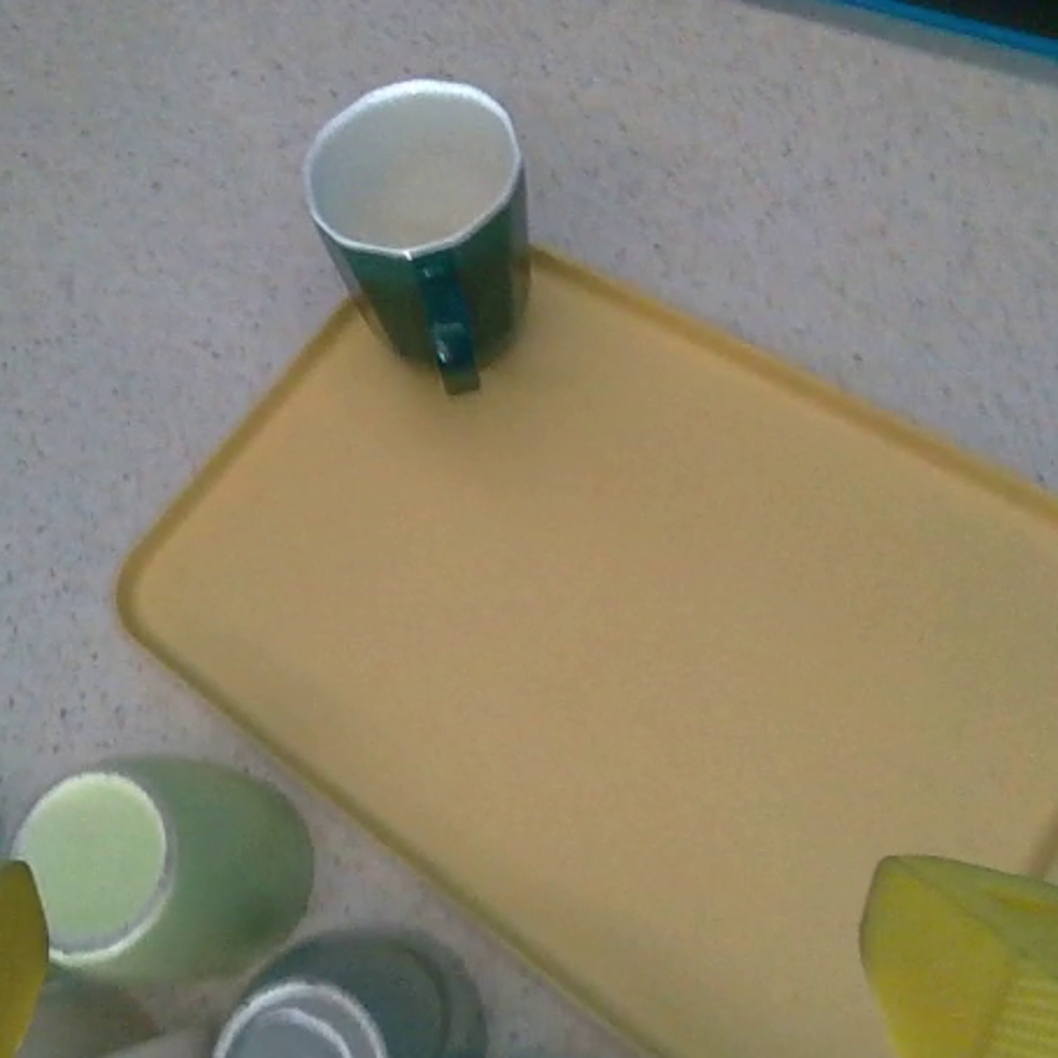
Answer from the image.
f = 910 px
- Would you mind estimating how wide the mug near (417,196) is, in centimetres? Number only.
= 7.3
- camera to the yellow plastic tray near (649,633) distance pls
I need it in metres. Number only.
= 0.378
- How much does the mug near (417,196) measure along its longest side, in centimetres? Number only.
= 12.4
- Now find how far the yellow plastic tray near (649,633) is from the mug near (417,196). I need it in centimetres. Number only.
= 20.0
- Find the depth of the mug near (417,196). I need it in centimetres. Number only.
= 35.8
